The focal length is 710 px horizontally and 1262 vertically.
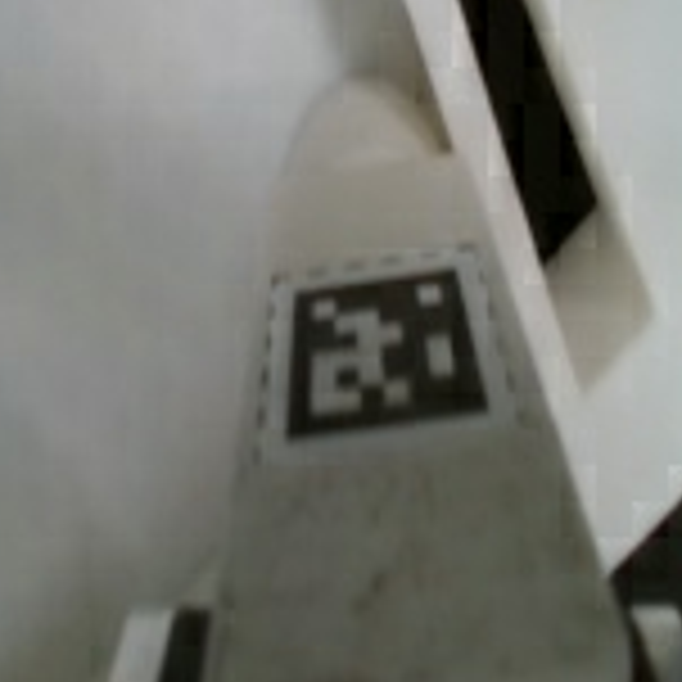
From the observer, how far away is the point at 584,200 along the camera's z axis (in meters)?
0.130

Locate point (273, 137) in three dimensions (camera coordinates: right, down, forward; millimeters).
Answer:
(-12, -21, 127)

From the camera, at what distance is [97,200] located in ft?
0.426

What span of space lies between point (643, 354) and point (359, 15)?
0.057 m

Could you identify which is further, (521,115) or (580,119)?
(521,115)

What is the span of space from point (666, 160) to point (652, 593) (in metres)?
0.068

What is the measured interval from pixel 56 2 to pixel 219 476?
5.8 centimetres

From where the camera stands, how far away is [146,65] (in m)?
0.124

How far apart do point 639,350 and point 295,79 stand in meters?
0.063

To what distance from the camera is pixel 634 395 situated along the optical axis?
11.6cm

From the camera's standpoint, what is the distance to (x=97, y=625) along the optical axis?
0.151 metres

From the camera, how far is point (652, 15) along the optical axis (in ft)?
0.331

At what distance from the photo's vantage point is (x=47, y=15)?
0.401 ft

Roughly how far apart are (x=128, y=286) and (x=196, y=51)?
29 millimetres

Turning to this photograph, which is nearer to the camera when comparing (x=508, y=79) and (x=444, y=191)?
(x=444, y=191)

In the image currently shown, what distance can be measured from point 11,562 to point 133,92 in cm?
6.2

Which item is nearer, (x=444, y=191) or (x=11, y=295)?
(x=444, y=191)

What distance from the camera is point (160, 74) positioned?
12.5cm

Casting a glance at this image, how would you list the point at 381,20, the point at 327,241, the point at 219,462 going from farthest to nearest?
the point at 219,462
the point at 381,20
the point at 327,241

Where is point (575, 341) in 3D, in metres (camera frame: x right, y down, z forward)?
(0.039, 0.000, 0.118)

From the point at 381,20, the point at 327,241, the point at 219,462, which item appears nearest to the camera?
the point at 327,241

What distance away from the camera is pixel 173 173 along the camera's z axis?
12.9 cm

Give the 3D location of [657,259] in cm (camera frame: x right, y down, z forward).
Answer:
(4.9, -0.7, 11.1)
